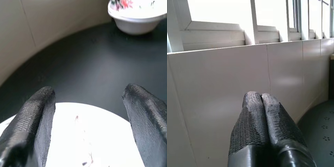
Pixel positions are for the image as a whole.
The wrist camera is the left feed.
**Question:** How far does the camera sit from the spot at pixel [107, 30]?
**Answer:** 39.2 centimeters

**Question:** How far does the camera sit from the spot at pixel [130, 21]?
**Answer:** 32.4 centimeters

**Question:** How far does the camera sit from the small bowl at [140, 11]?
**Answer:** 38.6 centimeters

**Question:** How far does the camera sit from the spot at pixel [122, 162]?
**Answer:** 14.8 centimeters

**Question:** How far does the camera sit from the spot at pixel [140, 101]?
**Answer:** 8.1 centimeters

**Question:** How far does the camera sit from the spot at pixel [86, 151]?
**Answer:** 15.7 centimeters

